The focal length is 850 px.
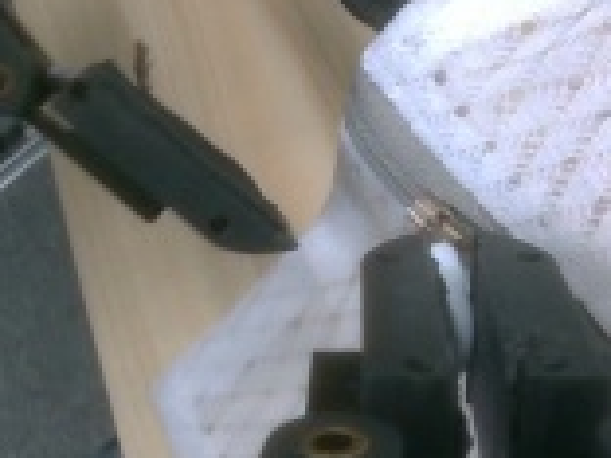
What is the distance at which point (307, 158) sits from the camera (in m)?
0.188

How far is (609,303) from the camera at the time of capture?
0.424 ft

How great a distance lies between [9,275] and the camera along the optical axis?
1.226 meters

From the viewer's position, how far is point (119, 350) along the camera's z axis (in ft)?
0.644

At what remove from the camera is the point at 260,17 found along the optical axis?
0.212 meters

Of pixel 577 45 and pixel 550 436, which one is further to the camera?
pixel 577 45

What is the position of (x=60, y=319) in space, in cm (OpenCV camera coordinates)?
(-31.6, 11.8, 113.9)

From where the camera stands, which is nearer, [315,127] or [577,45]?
[577,45]

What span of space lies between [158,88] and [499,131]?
0.108m

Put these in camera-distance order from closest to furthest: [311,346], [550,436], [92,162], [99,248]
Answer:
[550,436]
[92,162]
[311,346]
[99,248]

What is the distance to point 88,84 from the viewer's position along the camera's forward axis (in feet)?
0.411

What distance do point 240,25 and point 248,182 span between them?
0.296 ft

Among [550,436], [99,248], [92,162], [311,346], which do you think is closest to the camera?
[550,436]

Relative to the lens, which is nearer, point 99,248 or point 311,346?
point 311,346

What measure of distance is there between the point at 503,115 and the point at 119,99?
6.3cm

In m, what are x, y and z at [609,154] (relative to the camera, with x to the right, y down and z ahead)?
(0.052, -0.013, 0.141)

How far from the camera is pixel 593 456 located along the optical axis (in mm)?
66

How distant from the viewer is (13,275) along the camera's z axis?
122.2 cm

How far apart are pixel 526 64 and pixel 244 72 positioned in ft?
0.266

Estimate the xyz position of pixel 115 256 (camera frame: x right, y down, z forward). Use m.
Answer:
(-0.045, 0.007, 0.208)

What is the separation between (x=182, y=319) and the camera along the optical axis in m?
0.190

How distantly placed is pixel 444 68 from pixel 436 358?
0.082m

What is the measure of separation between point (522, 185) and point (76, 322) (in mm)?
1045
